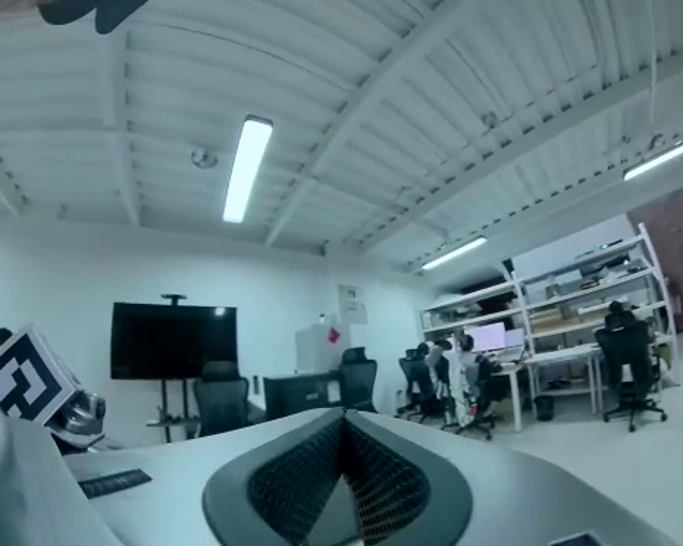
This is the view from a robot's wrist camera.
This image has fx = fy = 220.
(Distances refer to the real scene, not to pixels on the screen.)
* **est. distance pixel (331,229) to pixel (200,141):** 3.3 m
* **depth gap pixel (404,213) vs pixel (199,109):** 2.6 m
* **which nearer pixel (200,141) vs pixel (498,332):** pixel (200,141)
